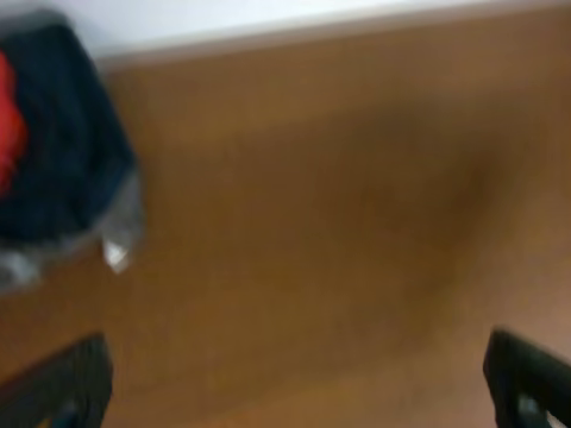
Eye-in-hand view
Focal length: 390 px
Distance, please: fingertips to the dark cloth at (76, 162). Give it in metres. 0.324 metres
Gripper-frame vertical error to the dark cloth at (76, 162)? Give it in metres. 0.035 metres down
